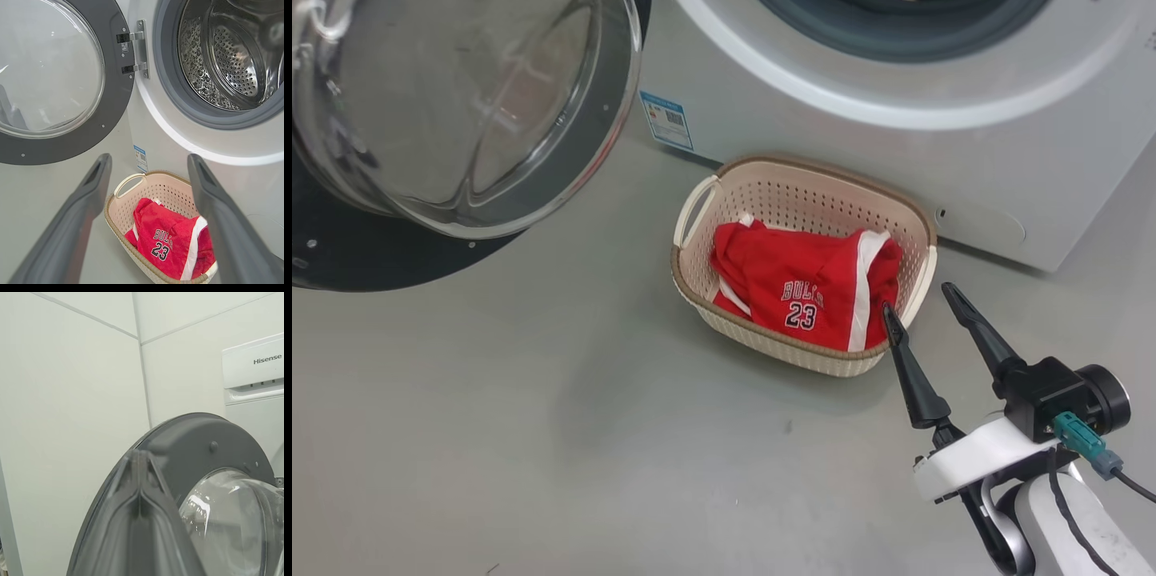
Looking at the point at 280,355 and the point at 232,402, the camera sits closer to the point at 280,355.
From the viewpoint of this photo, the point at 266,437 is 48cm away.
The point at 262,423 lies at roughly 48cm from the camera.
